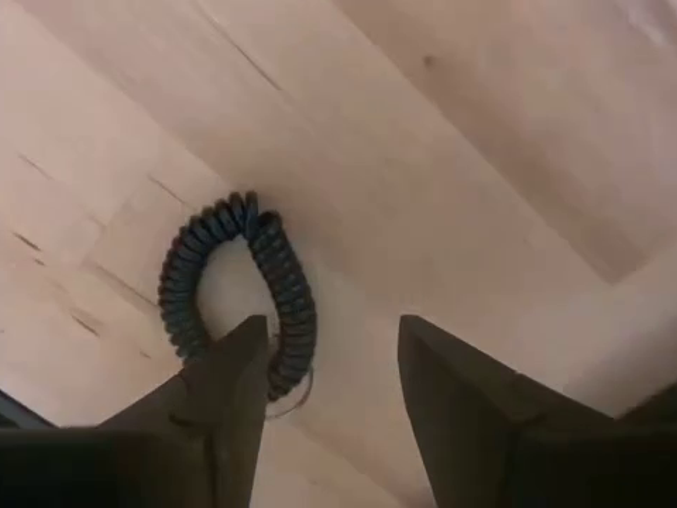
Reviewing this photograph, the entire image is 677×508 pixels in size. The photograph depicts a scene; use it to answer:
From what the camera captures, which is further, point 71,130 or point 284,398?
point 284,398

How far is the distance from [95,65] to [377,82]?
0.214 feet

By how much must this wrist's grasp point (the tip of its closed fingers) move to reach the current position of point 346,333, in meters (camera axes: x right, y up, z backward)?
(0.002, -0.003, -0.021)

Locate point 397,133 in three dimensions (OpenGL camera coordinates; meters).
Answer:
(0.013, 0.028, -0.109)

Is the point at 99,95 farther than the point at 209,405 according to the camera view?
Yes

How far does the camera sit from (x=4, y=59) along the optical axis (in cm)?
10.0

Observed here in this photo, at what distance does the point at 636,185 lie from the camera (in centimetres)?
11.5

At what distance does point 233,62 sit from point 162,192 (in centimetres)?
3.7

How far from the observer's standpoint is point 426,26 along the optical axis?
0.100 metres

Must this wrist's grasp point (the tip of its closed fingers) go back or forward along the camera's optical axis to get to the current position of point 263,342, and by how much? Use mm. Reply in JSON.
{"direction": "back", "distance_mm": 20}

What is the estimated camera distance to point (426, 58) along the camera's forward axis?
103 mm

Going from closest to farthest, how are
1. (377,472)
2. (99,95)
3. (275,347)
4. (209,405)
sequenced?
(209,405) → (99,95) → (275,347) → (377,472)

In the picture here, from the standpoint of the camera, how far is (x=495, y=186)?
0.114 meters

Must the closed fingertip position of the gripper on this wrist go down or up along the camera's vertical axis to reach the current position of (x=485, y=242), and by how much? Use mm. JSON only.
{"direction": "up", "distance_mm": 22}

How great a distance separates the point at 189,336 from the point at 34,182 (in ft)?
0.187

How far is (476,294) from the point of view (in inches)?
4.96

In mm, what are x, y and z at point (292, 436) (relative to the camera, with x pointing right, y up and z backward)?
(-15, -59, -146)

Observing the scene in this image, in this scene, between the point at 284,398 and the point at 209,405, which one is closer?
the point at 209,405

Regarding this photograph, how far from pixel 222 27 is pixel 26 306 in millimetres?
97

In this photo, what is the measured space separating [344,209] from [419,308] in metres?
0.035

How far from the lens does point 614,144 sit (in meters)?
0.111

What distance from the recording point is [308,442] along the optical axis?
0.481 ft

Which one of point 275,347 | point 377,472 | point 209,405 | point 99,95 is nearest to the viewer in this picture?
point 209,405

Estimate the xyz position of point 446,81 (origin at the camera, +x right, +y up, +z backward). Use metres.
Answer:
(0.024, 0.038, -0.105)

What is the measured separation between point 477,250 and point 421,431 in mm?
49

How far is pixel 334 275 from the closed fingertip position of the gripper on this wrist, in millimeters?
19

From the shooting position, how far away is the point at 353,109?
106 millimetres
